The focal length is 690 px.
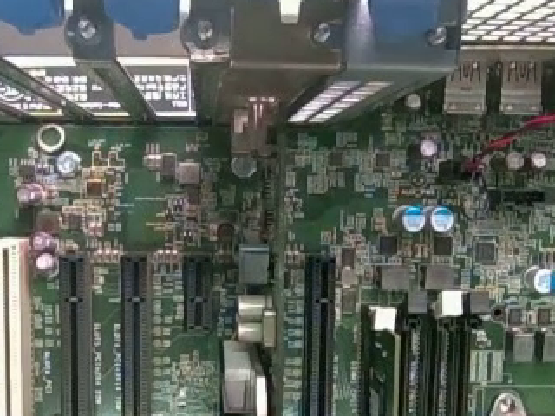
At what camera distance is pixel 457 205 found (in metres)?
0.237

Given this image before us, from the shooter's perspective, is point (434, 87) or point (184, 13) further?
point (434, 87)

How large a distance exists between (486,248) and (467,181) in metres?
0.025

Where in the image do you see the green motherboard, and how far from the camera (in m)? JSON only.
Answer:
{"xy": [191, 189], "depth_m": 0.228}

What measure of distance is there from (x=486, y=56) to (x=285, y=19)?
10.7 centimetres

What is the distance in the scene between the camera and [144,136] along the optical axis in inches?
8.91

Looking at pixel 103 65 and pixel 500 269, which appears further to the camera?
pixel 500 269

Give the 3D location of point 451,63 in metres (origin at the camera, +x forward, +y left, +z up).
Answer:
(0.125, -0.030, 0.025)

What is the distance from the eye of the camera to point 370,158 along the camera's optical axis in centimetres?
23.4

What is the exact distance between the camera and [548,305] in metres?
0.241

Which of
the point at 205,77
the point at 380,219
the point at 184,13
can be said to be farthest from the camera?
the point at 380,219

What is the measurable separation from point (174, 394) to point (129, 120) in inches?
3.68

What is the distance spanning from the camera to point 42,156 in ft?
0.731

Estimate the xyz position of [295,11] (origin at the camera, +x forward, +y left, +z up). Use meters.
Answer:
(0.121, -0.003, 0.034)

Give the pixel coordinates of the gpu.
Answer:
(259, 415)

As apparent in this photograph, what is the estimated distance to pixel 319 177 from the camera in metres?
0.232

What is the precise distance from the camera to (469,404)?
0.783 feet

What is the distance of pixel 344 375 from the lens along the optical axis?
0.767ft

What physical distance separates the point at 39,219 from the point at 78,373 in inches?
2.11
